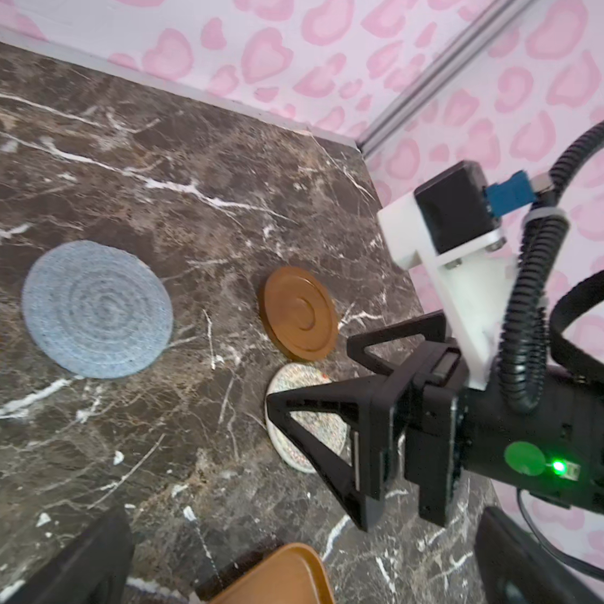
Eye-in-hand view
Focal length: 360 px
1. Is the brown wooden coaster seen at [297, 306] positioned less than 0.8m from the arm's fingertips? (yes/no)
Yes.
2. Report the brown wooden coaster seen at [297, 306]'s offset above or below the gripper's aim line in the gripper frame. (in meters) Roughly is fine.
down: 0.09
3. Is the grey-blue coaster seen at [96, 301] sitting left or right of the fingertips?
left
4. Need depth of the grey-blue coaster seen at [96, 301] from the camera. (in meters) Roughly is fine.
0.28
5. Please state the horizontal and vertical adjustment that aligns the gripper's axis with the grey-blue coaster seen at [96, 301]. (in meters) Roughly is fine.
left: 0.16 / down: 0.03
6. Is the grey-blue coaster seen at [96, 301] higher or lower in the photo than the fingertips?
Higher.
